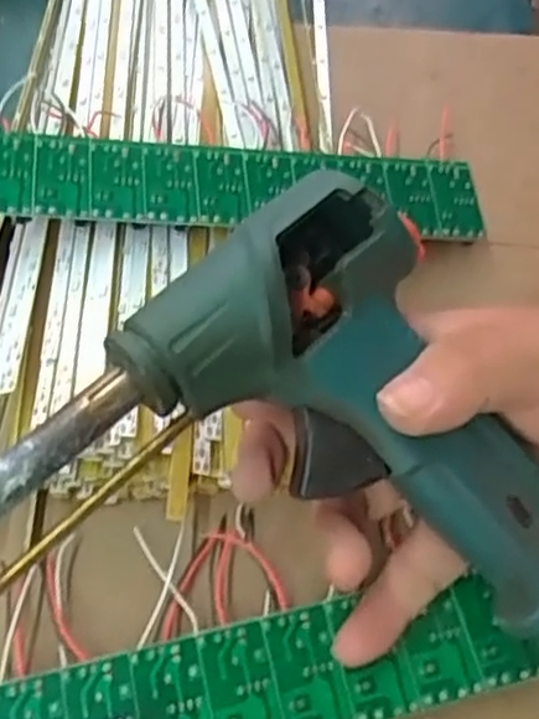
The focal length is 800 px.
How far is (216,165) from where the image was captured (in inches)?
12.49

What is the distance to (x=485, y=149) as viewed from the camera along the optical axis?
1.198 feet

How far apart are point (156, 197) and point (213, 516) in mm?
118

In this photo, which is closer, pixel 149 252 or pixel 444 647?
pixel 444 647

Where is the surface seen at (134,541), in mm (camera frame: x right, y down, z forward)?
(-46, 60, 285)

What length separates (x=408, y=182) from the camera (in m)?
0.337

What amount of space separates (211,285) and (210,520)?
0.350 feet

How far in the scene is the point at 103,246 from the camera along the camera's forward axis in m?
0.301

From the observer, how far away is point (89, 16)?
360mm

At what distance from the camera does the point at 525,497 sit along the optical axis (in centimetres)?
24.5

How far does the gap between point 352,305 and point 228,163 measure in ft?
0.377

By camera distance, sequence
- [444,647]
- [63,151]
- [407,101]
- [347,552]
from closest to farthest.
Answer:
1. [347,552]
2. [444,647]
3. [63,151]
4. [407,101]

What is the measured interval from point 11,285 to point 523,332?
0.182m

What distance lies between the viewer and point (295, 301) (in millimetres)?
239

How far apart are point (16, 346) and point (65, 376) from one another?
0.020 meters

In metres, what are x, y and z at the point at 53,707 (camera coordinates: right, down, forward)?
(-0.064, 0.099, 0.253)

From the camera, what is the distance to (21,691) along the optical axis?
0.829ft

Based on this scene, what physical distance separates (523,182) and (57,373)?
22.4 centimetres

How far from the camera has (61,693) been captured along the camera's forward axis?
0.254 metres

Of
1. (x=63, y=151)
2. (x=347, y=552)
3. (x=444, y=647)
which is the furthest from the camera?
(x=63, y=151)

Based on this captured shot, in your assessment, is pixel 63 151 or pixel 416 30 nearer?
pixel 63 151

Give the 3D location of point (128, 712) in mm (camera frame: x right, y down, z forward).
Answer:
(-42, 101, 255)
